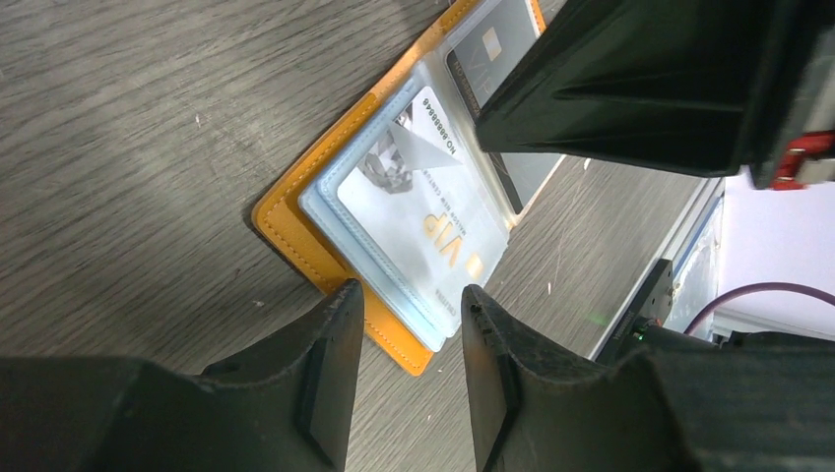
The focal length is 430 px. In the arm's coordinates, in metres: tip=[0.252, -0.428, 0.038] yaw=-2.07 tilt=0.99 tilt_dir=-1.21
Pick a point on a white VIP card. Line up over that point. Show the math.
White VIP card: at (414, 212)
Going straight down, the gripper lands at: (390, 283)
Gap right in the picture ≈ 0.009 m
Gap up in the picture ≈ 0.025 m
Picture right, in the arm's axes = (cos(yaw), sin(yaw)) = (cos(-2.07), sin(-2.07)) = (-0.479, -0.878)
Picture up, in the arm's axes = (-sin(yaw), cos(yaw)) = (0.878, -0.479)
Move = gap right × picture right + gap up × picture up = 0.009 × (-0.479, -0.878) + 0.025 × (0.878, -0.479) = (0.018, -0.020) m
Target = tip + move = (0.252, -0.428) + (0.018, -0.020) = (0.270, -0.448) m
Distance to move = √(0.018² + (-0.020)²) = 0.027 m
Lined up before the move (within 0.02 m)? 0.027 ≥ 0.02, so no
